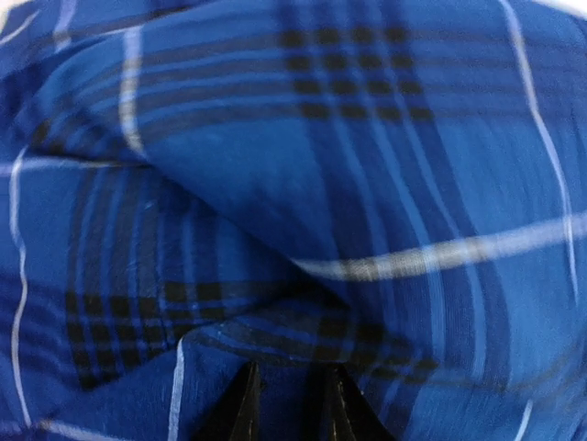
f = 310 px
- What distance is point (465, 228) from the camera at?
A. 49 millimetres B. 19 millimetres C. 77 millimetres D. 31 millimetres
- C
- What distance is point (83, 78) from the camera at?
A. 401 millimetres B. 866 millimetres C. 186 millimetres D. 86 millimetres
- D
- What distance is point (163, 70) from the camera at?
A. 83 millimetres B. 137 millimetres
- A
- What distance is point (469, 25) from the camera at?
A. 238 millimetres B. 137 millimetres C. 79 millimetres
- C
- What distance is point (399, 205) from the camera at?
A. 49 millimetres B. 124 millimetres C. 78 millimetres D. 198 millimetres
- C
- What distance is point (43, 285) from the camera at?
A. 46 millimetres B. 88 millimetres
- B
